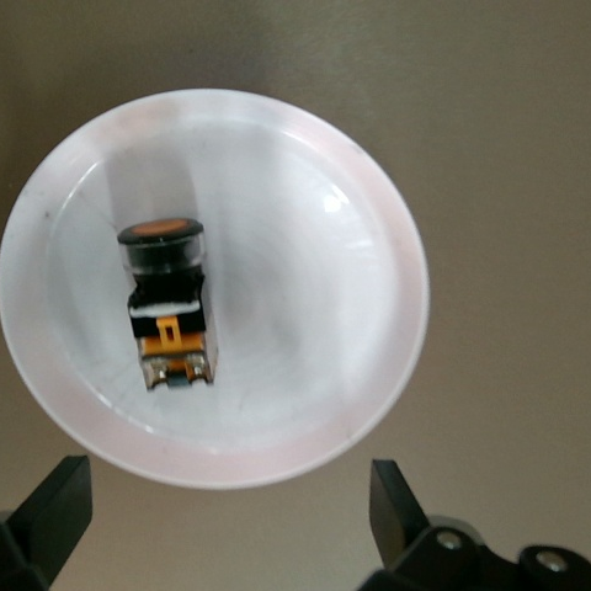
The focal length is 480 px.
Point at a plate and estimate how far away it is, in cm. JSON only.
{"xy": [385, 245], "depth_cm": 20.8}
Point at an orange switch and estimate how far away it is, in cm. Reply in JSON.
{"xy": [169, 309], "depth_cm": 18.7}
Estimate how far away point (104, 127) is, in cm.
18.3
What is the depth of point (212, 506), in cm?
27.0
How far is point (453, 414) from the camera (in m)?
0.252
